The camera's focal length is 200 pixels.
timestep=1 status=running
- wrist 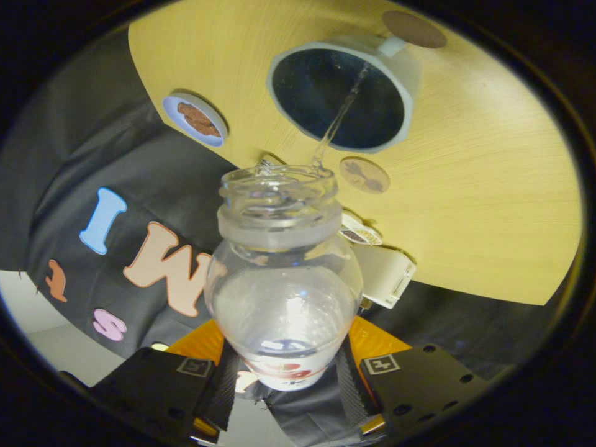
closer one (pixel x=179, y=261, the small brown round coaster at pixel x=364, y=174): The small brown round coaster at pixel x=364, y=174.
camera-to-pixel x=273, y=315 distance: 7 cm.
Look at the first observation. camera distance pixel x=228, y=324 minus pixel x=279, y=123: -21 cm.
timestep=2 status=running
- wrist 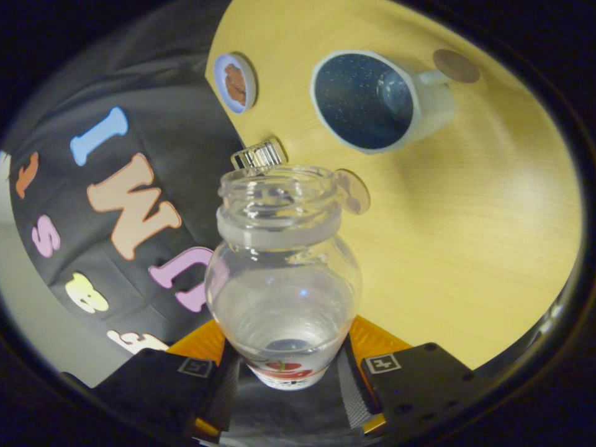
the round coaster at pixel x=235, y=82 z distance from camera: 34 cm.
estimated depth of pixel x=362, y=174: 27 cm.
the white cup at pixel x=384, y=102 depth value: 14 cm.
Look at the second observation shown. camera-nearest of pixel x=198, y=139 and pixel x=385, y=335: Pixel x=385, y=335.
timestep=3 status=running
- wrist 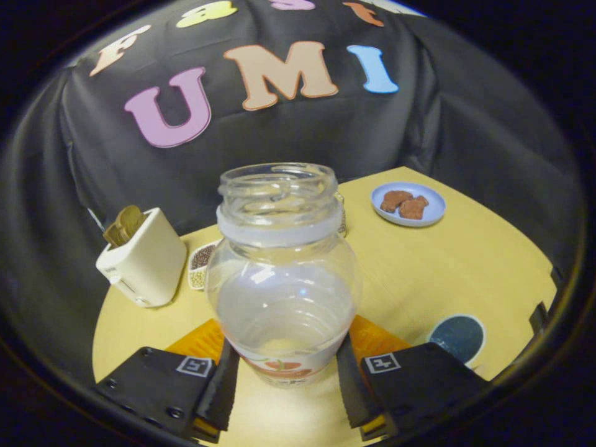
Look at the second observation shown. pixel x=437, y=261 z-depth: 22 cm.
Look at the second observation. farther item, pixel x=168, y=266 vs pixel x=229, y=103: Pixel x=168, y=266.
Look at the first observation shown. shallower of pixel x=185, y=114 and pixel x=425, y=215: Pixel x=425, y=215.
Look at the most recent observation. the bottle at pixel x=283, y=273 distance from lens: 7 cm.
